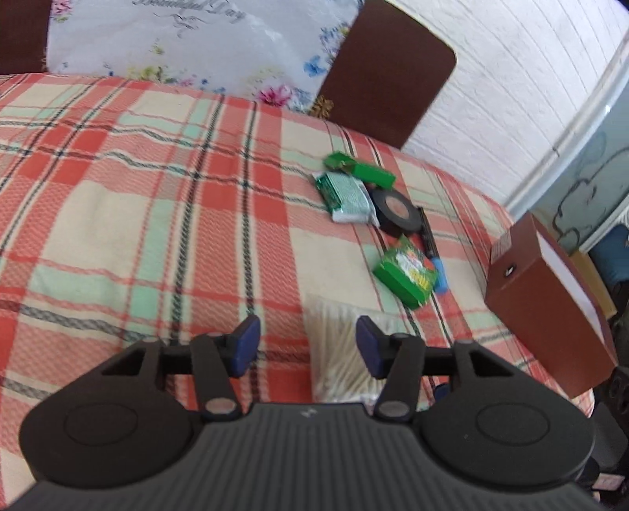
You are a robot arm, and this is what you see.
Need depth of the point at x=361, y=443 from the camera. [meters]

0.050 metres

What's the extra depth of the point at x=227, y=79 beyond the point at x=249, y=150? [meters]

0.072 metres

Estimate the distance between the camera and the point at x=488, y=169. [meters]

0.647 metres

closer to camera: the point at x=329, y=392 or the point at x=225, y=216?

the point at x=329, y=392

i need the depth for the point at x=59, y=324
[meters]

0.127 metres

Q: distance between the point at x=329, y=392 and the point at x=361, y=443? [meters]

0.131 metres

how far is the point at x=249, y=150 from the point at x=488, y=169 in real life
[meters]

0.647 metres

